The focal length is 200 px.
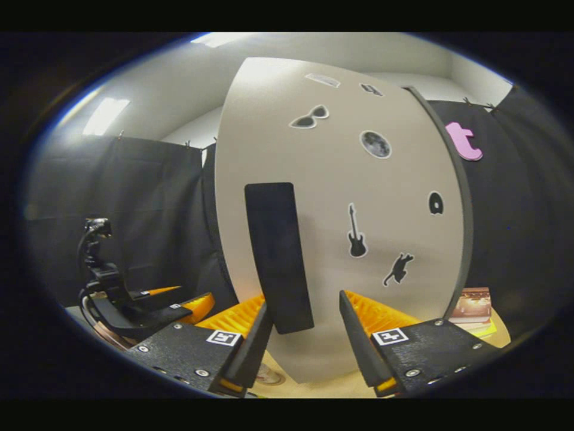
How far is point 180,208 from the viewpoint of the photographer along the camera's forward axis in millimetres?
520

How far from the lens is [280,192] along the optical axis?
118mm

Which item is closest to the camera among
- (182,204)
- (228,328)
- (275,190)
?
(228,328)

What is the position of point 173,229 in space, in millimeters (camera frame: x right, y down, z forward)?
(-327, 43, 479)

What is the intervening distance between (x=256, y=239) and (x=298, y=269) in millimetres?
36

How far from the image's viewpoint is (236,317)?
0.092 metres

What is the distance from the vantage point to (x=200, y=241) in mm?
574

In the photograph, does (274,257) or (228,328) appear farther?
(274,257)

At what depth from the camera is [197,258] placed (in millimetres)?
550

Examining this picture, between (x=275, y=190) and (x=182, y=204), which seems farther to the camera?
(x=182, y=204)

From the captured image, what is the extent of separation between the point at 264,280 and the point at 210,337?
0.198 feet

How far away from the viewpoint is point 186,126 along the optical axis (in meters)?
1.919

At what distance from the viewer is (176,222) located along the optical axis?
1.626ft

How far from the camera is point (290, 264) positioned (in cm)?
12.0

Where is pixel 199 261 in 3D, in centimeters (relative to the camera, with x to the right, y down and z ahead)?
(-28.4, 16.2, 55.2)

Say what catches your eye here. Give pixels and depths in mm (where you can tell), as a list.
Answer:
- pale cabinet door [342, 227]
- tall black handle [279, 257]: 118 mm

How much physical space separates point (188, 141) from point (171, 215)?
194.3 centimetres

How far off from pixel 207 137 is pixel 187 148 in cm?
158.7
